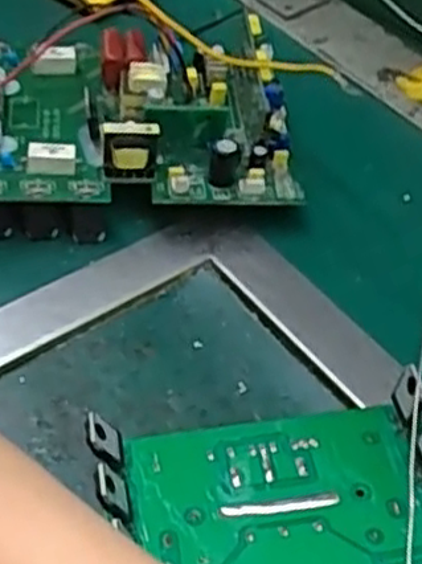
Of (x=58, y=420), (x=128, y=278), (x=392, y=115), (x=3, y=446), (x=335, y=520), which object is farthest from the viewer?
(x=392, y=115)

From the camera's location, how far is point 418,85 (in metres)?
0.499

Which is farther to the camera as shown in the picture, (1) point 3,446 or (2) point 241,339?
(2) point 241,339

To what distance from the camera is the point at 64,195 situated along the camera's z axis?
0.397 m

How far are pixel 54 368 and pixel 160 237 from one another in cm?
9.0

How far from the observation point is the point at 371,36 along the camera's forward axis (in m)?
0.528

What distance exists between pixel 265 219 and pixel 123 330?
0.090 m

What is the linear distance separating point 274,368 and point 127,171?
11.7cm

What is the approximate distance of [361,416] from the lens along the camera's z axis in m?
0.325

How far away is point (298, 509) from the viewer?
11.74 inches

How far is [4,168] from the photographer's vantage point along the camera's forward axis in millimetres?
401

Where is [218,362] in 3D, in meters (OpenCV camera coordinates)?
(0.003, 0.036, 0.372)

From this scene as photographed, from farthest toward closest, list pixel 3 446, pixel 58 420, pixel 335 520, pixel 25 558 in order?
pixel 58 420 → pixel 335 520 → pixel 3 446 → pixel 25 558

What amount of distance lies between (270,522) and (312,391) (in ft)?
0.282

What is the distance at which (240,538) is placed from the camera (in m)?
0.290

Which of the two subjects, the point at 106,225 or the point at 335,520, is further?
the point at 106,225

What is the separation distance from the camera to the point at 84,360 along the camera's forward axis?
370mm

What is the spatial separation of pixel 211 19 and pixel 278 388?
0.889 ft

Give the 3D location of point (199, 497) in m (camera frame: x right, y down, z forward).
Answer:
(-0.004, 0.078, 0.299)

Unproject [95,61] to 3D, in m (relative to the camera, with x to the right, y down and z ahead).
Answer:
(-0.061, -0.115, 0.454)

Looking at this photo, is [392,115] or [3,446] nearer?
[3,446]

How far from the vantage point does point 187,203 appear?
0.411 metres

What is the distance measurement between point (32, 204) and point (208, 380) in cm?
11.8
